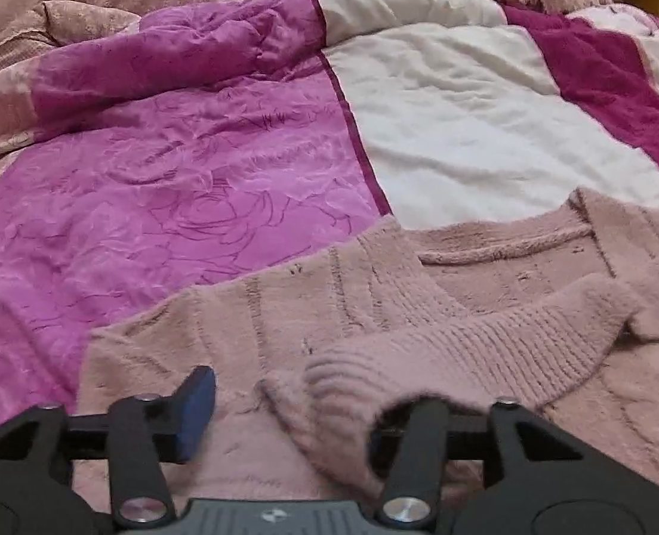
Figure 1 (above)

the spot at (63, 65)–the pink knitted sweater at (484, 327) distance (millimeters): 553
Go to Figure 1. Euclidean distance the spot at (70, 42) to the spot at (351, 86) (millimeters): 525
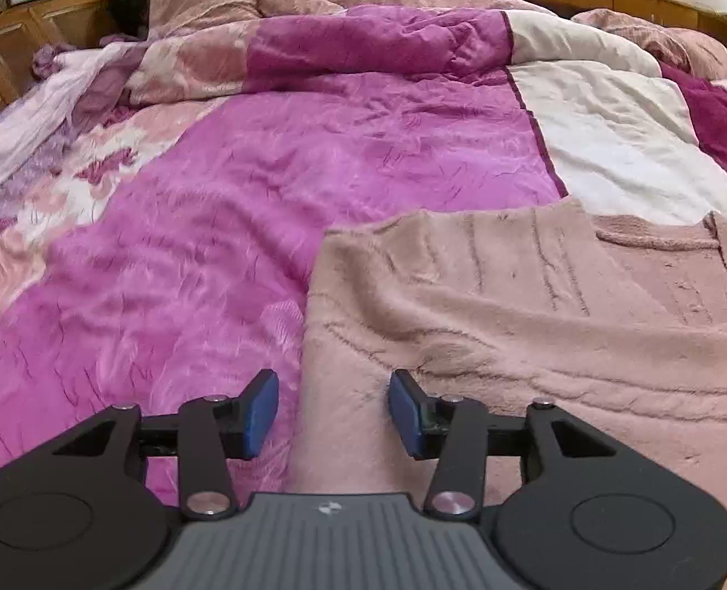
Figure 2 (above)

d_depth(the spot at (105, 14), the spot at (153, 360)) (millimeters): 768
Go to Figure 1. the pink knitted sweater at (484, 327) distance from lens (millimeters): 160
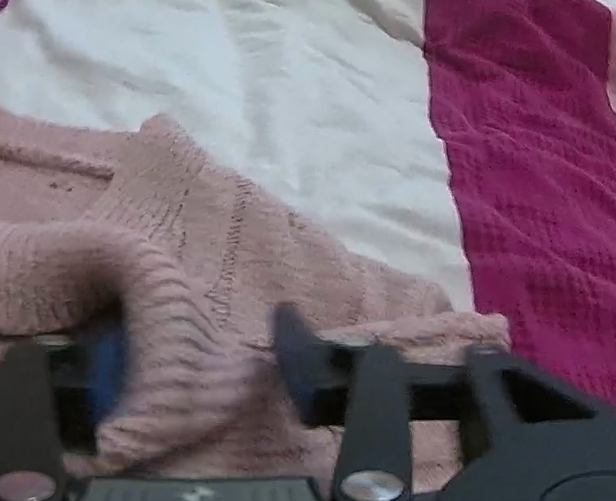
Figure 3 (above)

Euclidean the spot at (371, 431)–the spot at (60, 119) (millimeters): 225
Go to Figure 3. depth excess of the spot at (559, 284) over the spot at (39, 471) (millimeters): 196
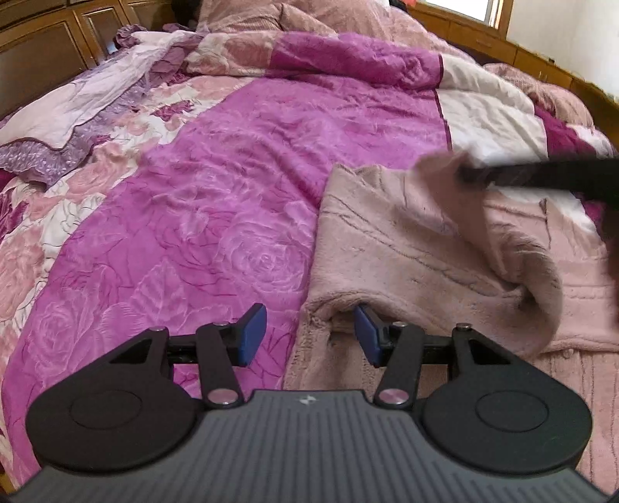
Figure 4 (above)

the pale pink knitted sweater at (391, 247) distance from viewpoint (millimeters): 227
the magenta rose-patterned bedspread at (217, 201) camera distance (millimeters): 273
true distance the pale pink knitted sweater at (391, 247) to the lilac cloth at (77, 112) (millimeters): 547
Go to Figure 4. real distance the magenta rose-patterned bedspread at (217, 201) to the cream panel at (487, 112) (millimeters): 588
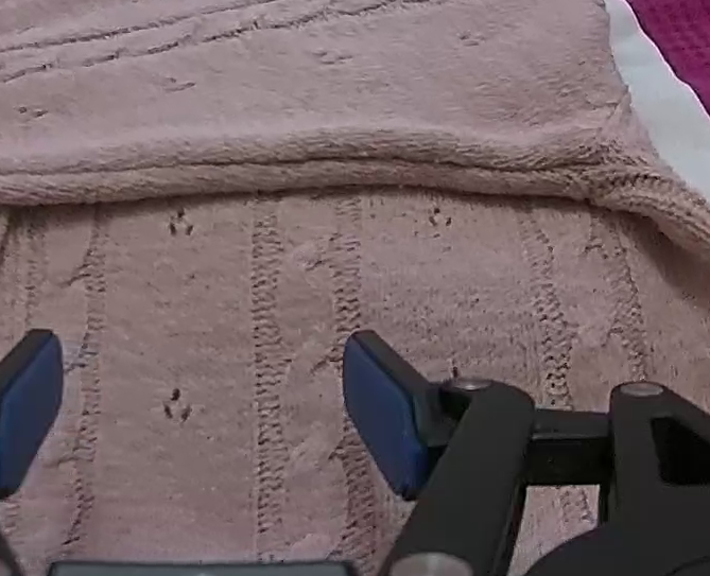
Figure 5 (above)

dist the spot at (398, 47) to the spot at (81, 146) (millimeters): 104
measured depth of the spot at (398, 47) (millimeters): 244
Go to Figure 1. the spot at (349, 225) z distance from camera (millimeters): 300
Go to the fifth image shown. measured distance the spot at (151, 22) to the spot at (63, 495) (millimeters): 169
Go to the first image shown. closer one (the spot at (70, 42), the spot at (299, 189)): spot at (299, 189)
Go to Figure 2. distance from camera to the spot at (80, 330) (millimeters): 213
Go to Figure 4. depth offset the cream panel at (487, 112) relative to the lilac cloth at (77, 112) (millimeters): 151
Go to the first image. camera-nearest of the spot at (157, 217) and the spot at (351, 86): spot at (157, 217)
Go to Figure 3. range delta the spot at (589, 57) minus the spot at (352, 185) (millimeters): 176
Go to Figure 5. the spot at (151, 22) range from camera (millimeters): 264
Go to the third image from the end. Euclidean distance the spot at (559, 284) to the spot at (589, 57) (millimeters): 293
